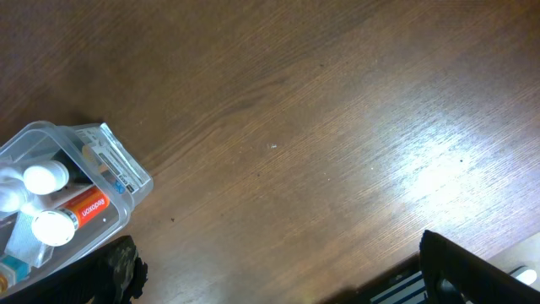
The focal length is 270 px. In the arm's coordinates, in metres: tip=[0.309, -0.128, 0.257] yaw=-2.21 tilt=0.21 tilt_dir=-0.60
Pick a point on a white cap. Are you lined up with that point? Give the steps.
White cap: at (45, 176)
Where the gripper would land: (270, 133)
Offset right in the picture ≈ -0.209 m
Offset up in the picture ≈ -0.024 m
Picture right, in the arm's axes = (cos(yaw), sin(yaw)) = (cos(-2.21), sin(-2.21)) = (-0.597, -0.803)
Picture up, in the arm's axes = (-sin(yaw), cos(yaw)) = (0.803, -0.597)
Move = offset right · picture right + offset up · picture up = -0.209 · (-0.597, -0.803) + (-0.024) · (0.803, -0.597) = (0.106, 0.182) m
Goal = tip + move = (0.309, -0.128) + (0.106, 0.182) = (0.415, 0.054) m
Distance to move = √(0.106² + 0.182²) = 0.211 m
Lined up (within 0.02 m)? 0.211 ≥ 0.02, so no
